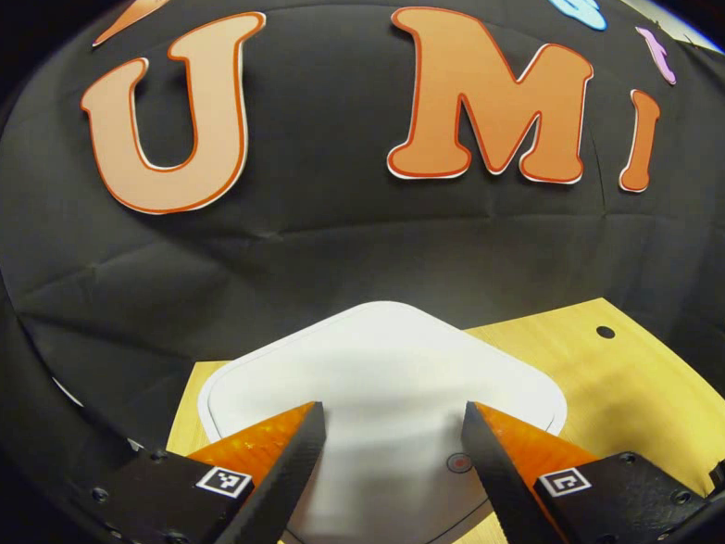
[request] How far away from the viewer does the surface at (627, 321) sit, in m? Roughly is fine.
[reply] 0.60
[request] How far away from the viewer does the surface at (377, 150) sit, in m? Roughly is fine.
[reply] 0.36
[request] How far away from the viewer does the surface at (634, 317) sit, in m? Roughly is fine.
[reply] 0.72
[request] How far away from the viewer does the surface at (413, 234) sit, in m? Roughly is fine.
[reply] 0.46
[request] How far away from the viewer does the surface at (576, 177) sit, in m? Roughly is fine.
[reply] 0.42
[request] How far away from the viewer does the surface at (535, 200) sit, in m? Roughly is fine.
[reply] 0.45
